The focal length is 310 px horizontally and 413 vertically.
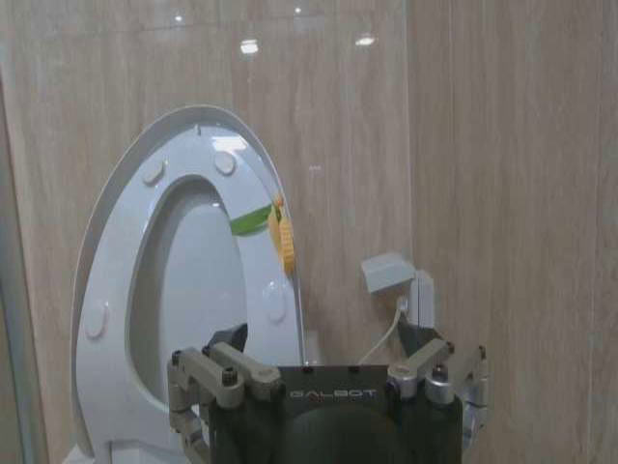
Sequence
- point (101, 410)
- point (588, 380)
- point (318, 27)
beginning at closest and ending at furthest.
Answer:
point (588, 380), point (101, 410), point (318, 27)

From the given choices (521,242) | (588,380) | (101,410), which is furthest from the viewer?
(101,410)

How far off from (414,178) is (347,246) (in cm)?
22.0

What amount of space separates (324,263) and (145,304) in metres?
0.449

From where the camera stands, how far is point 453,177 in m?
0.595

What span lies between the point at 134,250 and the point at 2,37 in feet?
2.314

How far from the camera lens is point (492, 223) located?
1.547 ft

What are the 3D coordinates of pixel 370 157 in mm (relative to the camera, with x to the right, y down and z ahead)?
(152, -159, 837)

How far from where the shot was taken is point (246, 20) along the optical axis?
0.804m

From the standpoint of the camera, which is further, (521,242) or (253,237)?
(253,237)

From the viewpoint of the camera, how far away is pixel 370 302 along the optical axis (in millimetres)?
859

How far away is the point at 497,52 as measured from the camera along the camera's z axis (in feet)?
1.477

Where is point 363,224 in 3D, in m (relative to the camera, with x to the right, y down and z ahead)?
(0.136, -0.024, 0.848)

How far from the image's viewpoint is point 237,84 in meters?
0.817

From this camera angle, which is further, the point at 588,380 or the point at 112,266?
the point at 112,266

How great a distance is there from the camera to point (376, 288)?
2.357ft

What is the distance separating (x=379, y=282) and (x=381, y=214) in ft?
0.594

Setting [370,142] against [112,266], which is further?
[370,142]

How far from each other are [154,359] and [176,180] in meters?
0.246

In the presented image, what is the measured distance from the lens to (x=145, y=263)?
1.802ft

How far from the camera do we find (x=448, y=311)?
0.633m

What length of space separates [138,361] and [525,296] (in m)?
0.599

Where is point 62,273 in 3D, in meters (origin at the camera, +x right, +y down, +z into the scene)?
(-0.683, 0.075, 0.844)
